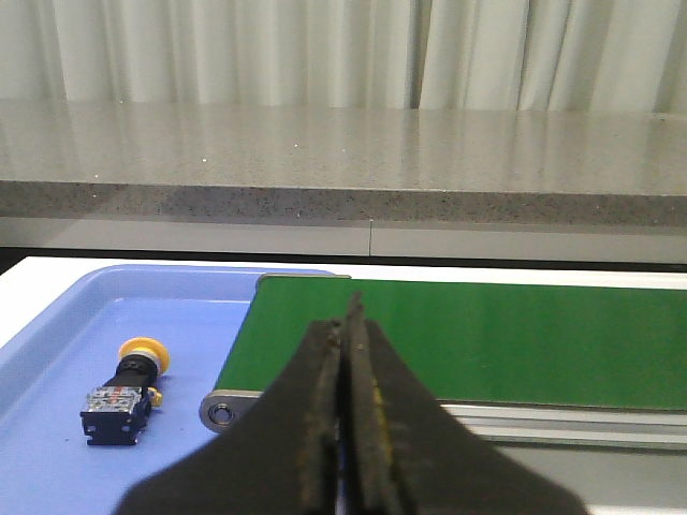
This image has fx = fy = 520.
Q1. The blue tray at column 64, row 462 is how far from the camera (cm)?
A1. 34.2 centimeters

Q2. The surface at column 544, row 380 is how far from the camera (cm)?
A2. 32.4 centimeters

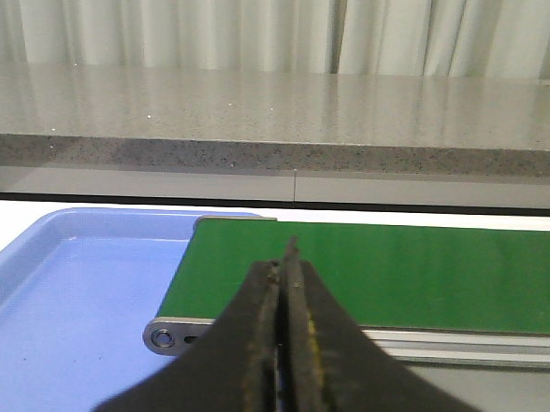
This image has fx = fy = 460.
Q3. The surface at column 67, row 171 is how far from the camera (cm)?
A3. 62.3 centimeters

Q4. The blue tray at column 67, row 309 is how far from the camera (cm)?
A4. 42.0 centimeters

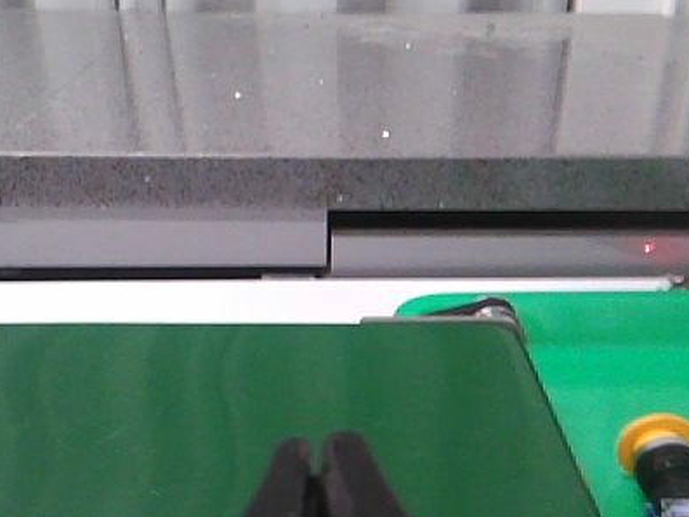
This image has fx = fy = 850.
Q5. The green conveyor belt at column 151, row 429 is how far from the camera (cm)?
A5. 33.5 centimeters

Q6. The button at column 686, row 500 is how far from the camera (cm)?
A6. 35.8 centimeters

